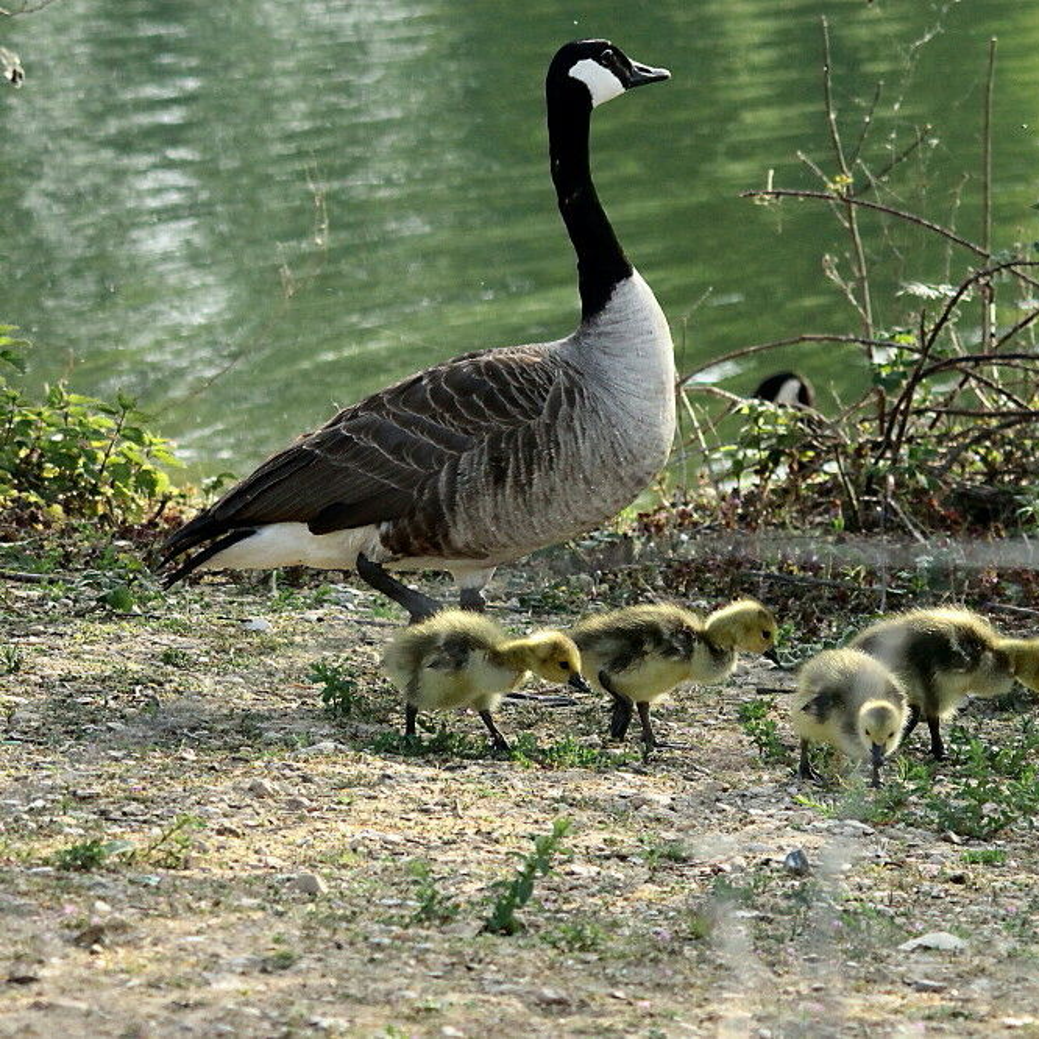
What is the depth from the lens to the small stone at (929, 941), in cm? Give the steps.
Edges: (902, 945), (966, 944)
Physical span across the view ≈ 16.3 cm
Span in pixels = √((966 - 902)² + (945 - 944)²) = 64 px
Focal length ≈ 3870 px
Distance = focal length × physical span / span in pixels = 3870 × 16.3 / 64 = 985.6 cm
